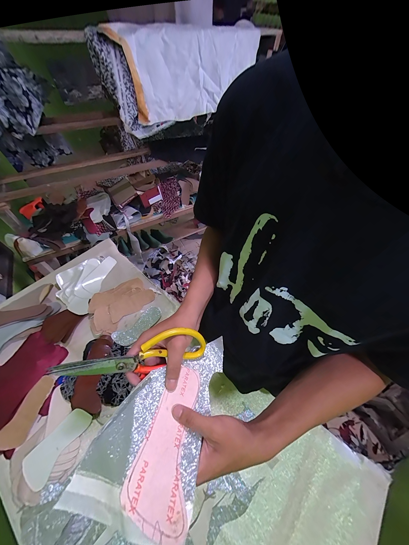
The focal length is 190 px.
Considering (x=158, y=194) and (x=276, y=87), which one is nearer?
(x=276, y=87)

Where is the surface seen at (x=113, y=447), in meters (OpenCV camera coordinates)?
(-0.110, 0.212, 0.227)

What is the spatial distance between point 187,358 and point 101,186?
4.062ft

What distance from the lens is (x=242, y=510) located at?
0.428 m

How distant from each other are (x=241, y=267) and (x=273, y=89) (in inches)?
8.54

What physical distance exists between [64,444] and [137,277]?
1.638ft

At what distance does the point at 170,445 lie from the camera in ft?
0.770

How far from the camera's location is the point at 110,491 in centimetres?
20.4

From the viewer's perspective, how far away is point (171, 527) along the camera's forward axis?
0.184 meters

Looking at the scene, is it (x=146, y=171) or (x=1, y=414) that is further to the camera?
(x=146, y=171)

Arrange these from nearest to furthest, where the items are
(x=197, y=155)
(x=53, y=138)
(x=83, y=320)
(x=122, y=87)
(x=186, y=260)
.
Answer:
(x=83, y=320) < (x=122, y=87) < (x=53, y=138) < (x=197, y=155) < (x=186, y=260)

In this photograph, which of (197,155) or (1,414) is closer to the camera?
(1,414)

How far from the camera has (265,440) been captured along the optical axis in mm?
250

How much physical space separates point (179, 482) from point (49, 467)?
0.467 metres

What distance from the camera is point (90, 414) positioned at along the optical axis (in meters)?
0.497

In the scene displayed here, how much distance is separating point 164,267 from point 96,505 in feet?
5.079

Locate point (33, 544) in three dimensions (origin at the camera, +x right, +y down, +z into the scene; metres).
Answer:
(-0.347, 0.553, 0.381)

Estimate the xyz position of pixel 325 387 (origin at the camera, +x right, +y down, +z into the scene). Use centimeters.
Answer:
(18.8, 17.9, 29.1)

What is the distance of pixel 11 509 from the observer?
1.382 feet

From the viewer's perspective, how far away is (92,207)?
107.1cm

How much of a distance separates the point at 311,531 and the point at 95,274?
93.9 centimetres

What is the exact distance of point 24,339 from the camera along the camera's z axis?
2.012 ft

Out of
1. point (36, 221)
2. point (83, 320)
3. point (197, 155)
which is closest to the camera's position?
point (83, 320)
